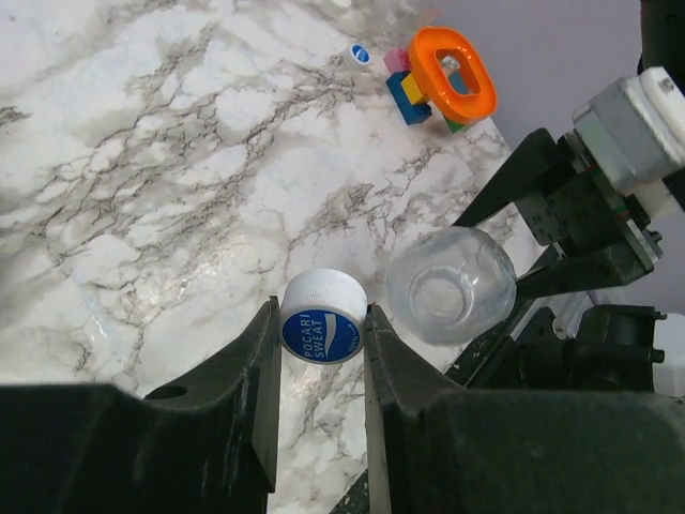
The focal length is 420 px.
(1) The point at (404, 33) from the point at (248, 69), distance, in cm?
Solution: 27.4 centimeters
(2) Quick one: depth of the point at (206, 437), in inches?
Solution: 2.1 inches
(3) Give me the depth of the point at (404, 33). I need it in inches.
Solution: 23.0 inches
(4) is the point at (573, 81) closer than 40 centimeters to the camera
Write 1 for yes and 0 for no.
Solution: 0
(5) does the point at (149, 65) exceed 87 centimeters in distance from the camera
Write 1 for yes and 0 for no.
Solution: 0
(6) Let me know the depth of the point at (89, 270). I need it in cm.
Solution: 29.2 centimeters
